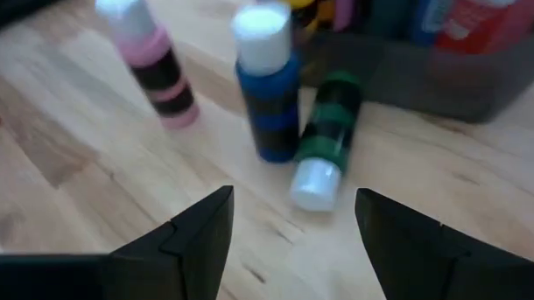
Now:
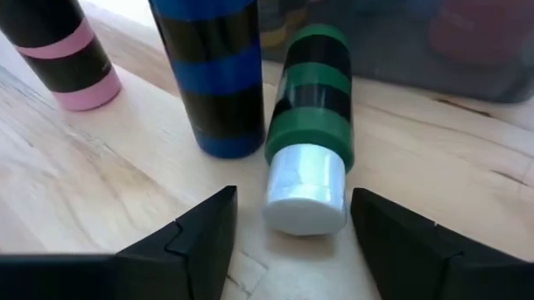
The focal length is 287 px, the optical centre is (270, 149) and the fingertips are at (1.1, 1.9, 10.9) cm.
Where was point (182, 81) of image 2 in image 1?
[252, 122]
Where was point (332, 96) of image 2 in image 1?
[340, 128]
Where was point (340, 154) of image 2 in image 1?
[337, 164]
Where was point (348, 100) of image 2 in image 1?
[351, 128]
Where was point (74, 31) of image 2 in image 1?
[176, 83]
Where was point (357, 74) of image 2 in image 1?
[368, 100]
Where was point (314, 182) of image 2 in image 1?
[317, 182]
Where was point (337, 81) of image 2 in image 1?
[345, 117]
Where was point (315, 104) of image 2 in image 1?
[328, 134]
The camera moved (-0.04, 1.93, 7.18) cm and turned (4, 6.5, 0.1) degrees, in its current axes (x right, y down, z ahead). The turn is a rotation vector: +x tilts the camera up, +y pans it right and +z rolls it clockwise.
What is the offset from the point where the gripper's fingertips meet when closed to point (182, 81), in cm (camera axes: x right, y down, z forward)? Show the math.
In image 1: (252, 122)
Lens distortion: small
Corrected for the turn = (252, 122) rotated by (-4, -6.5, -0.1) degrees = (219, 142)
Disparity in y = 142 − 81 = 61 px
Pixels from centre = 142 − 149 = -7 px
Depth = (focal length × move down − pixels from centre × move ahead) ÷ disparity = (287 × 1.93 − (-7) × 7.18) ÷ 61 = (553.91 − (-50.26)) ÷ 61 = 604.17 ÷ 61 = 9.9 cm
Right of the camera = (x − centre x) × depth ÷ focal length = (182 − 270) × 9.9 ÷ 287 = -3.0 cm
Down from the camera = (y − centre y) × depth ÷ focal length = (81 − 149) × 9.9 ÷ 287 = -2.3 cm
From the fingertips = (right, down, depth) − fingertips = (-3.0, -2.3, 9.9) − (1.1, 1.9, 10.9) = (-4.1, -4.2, -1.0) cm
Would closing now pinch that exact spot? no
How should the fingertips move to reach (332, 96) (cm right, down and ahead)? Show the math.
In image 1: (340, 128)
Lens distortion: small
Corrected for the turn = (340, 128) rotated by (-4, -6.5, -0.1) degrees = (306, 148)
Disparity in y = 148 − 96 = 52 px
Pixels from centre = 148 − 149 = -1 px
Depth = (focal length × move down − pixels from centre × move ahead) ÷ disparity = (287 × 1.93 − (-1) × 7.18) ÷ 52 = (553.91 − (-7.18)) ÷ 52 = 561.09 ÷ 52 = 10.8 cm
Right of the camera = (x − centre x) × depth ÷ focal length = (332 − 270) × 10.8 ÷ 287 = 2.3 cm
Down from the camera = (y − centre y) × depth ÷ focal length = (96 − 149) × 10.8 ÷ 287 = -2.0 cm
From the fingertips = (right, down, depth) − fingertips = (2.3, -2.0, 10.8) − (1.1, 1.9, 10.9) = (1.2, -3.9, -0.1) cm
Would closing now pinch that exact spot? no
